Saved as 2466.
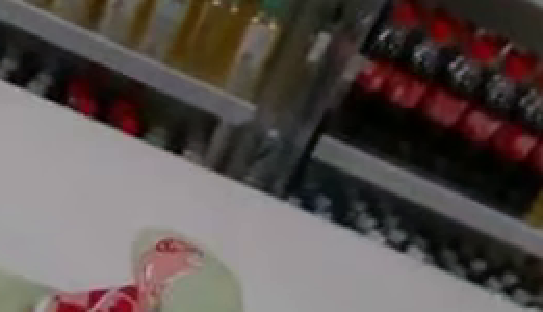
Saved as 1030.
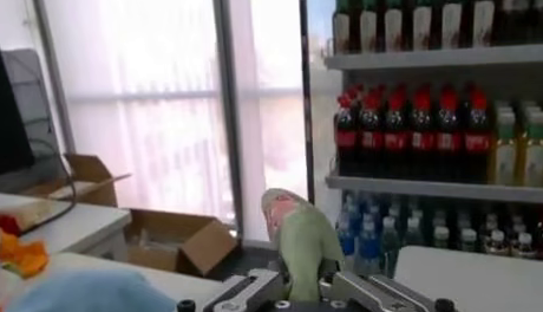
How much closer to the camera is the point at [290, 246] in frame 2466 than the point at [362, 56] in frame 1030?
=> 570 mm
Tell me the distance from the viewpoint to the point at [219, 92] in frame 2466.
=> 1077 mm
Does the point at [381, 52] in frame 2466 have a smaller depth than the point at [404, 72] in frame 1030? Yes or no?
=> Yes
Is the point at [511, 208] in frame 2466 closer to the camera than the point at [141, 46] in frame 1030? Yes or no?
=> Yes
